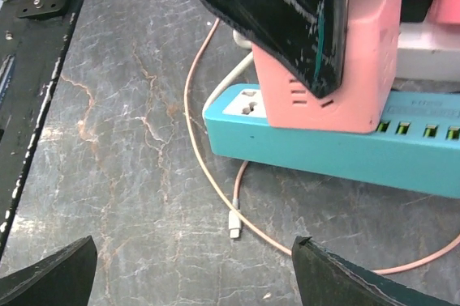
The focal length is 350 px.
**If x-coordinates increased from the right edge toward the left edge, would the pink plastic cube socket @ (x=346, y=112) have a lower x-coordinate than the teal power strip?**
no

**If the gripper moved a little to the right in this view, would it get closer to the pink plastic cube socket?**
yes

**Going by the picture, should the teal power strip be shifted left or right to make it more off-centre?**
right

